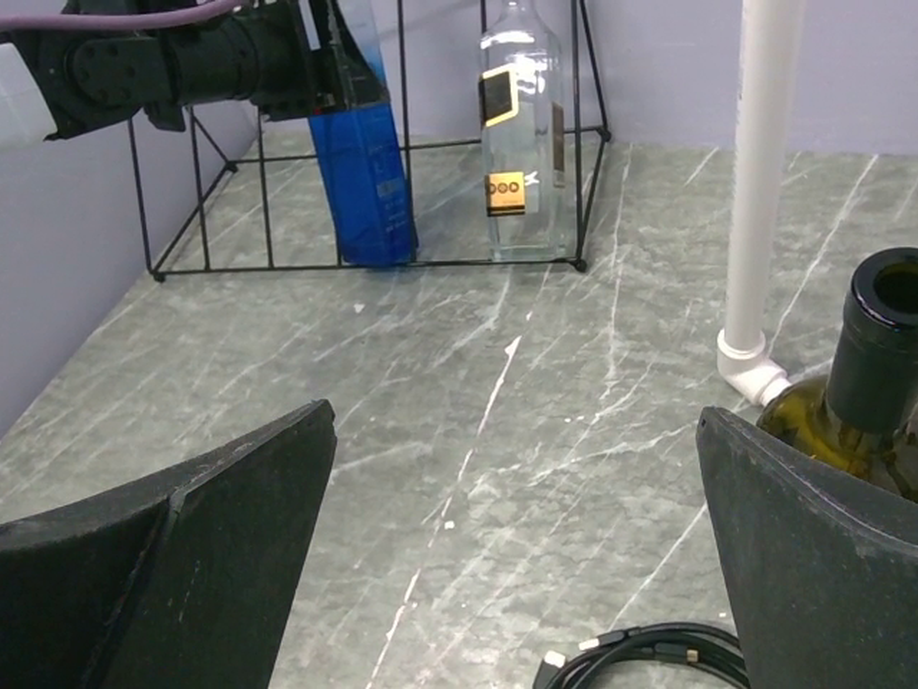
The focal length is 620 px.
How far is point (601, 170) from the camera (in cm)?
66.5
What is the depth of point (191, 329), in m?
0.67
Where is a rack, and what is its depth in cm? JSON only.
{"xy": [159, 266], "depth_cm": 74.4}
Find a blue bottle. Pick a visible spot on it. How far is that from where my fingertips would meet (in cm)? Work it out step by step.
Where the fingertips would meet: pixel (512, 420), depth: about 14.9 cm
Blue bottle: pixel (353, 132), depth: about 57.7 cm
Forward = object depth - fingertip depth = 57.7 - 14.9 = 42.8 cm
Right of the fingertips: about -16.4 cm
Down from the fingertips: about -21.3 cm
Straight-line distance = sqrt(forward^2 + right^2 + down^2) = sqrt(42.8^2 + (-16.4)^2 + (-21.3)^2) = 50.5 cm
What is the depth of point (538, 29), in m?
0.54
